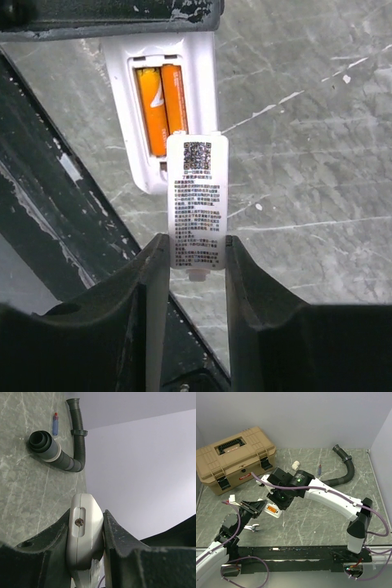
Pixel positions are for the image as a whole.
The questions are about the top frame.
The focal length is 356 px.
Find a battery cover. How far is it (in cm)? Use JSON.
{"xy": [197, 187], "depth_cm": 14.6}
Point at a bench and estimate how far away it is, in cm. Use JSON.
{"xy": [364, 187], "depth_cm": 34.7}
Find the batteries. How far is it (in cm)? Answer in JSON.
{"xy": [162, 101], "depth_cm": 16.3}
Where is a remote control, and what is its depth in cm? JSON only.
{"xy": [202, 98], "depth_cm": 16.1}
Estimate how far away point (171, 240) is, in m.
0.15
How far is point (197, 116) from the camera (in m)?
0.16
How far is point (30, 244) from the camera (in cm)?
38.5
